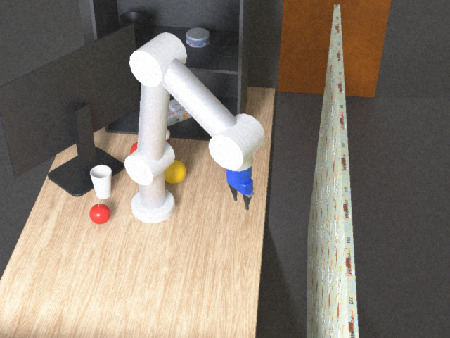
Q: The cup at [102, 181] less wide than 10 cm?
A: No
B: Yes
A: B
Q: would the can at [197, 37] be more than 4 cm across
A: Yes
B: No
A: A
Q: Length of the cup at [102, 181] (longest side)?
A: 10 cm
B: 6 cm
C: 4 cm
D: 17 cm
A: A
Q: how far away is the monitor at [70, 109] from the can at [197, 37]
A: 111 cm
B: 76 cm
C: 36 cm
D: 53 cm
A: D
